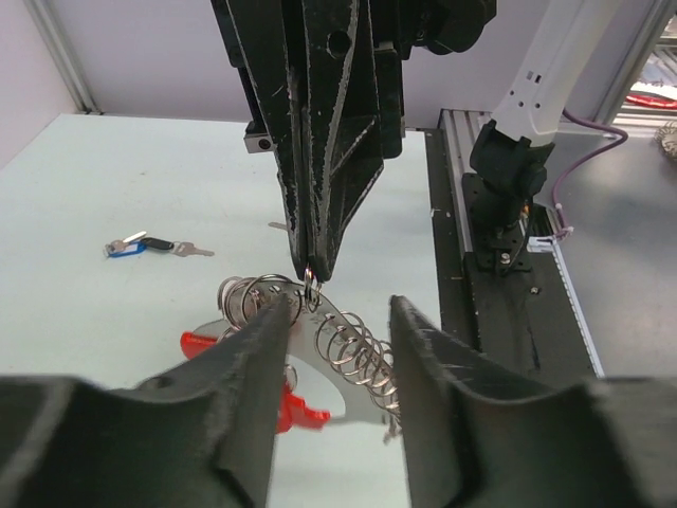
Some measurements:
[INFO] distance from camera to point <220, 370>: 84 mm
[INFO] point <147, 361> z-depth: 445 mm
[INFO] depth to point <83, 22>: 737 mm
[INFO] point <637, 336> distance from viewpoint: 474 mm
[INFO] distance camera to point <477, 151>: 513 mm
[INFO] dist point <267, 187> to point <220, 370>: 587 mm
